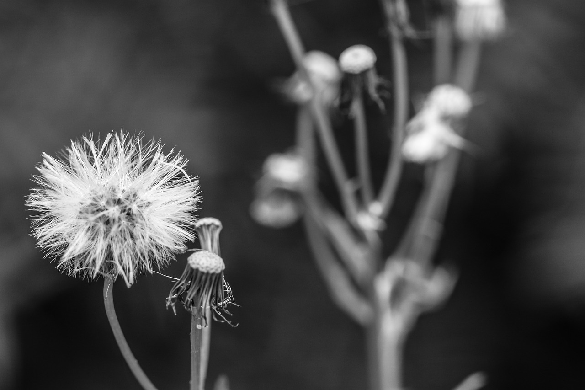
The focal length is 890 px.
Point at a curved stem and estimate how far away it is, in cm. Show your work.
Position in the image: (397, 120)
Opposite edges: (383, 217), (390, 22)
Apparent size = √((390 − 383)² + (217 − 22)²) = 195 px
Real size ≈ 3.7 cm
Depth = focal length × real size / apparent size = 890 × 3.7 / 195 = 16.9 cm
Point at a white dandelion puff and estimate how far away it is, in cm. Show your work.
Position in the image: (113, 206)
Opposite edges: (30, 210), (199, 200)
Apparent size = √((199 − 30)² + (210 − 200)²) = 169 px
Real size ≈ 2.4 cm
Depth = focal length × real size / apparent size = 890 × 2.4 / 169 = 12.6 cm
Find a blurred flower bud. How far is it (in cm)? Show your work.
Position in the image: (428, 137)
Opposite edges: (402, 150), (452, 127)
Apparent size = √((452 − 402)² + (150 − 127)²) = 55 px
Real size ≈ 1.0 cm
Depth = focal length × real size / apparent size = 890 × 1.0 / 55 = 16.2 cm
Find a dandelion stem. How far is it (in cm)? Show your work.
Position in the image: (361, 146)
Opposite edges: (355, 87), (367, 204)
Apparent size = √((367 − 355)² + (204 − 87)²) = 118 px
Real size ≈ 2.1 cm
Depth = focal length × real size / apparent size = 890 × 2.1 / 118 = 15.8 cm
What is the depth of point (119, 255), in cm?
12.4
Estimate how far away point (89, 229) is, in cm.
12.5
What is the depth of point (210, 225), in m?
0.127
